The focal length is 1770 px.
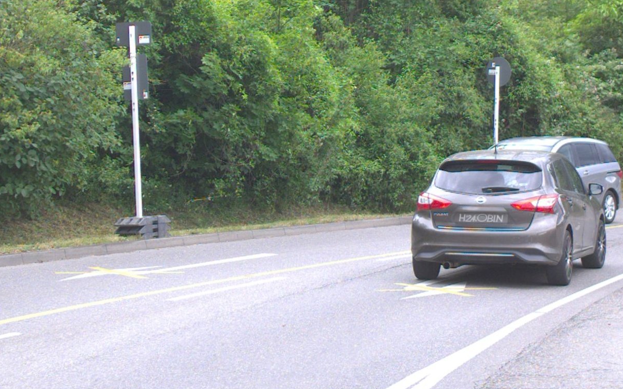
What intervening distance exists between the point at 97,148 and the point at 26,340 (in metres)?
9.79

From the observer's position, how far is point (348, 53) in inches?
1341

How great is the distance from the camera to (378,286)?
64.8 feet

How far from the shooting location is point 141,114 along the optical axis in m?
28.0

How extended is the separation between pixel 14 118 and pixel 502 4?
18099 mm

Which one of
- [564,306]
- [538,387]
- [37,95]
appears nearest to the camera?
[538,387]

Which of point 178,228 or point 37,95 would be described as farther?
point 178,228

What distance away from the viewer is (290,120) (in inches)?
1151

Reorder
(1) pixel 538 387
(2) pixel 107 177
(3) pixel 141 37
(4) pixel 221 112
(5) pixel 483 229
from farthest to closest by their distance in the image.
(4) pixel 221 112
(2) pixel 107 177
(3) pixel 141 37
(5) pixel 483 229
(1) pixel 538 387

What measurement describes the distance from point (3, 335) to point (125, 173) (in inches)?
483

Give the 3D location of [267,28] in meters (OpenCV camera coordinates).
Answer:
(-0.71, -2.64, 28.33)

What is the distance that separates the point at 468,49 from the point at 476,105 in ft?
5.22

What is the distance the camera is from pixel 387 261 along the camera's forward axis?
23.4m

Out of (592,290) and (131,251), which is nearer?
(592,290)

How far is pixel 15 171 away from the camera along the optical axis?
78.3ft

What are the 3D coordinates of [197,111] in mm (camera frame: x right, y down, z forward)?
(-1821, -1314, 28363)

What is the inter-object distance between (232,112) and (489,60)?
1066 centimetres

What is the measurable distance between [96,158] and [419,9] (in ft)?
46.1

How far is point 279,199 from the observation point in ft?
104

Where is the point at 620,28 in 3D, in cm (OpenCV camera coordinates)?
(793, -423, 4564)

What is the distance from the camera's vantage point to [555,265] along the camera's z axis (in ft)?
63.0

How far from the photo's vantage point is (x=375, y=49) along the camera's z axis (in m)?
36.8
